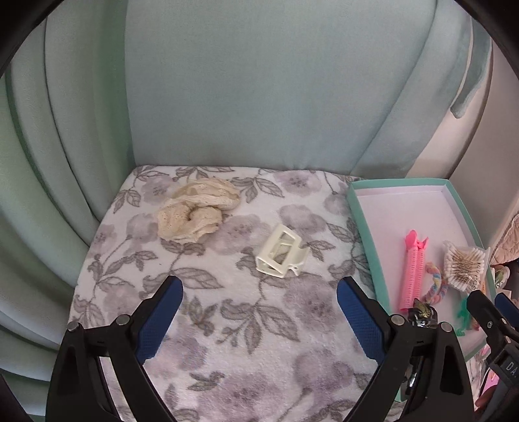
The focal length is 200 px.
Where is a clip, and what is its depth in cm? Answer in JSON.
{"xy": [283, 238], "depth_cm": 21.4}
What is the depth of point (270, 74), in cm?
19.3
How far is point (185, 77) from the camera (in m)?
0.19
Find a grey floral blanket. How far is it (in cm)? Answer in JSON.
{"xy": [255, 346], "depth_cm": 16.8}
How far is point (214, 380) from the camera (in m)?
0.14
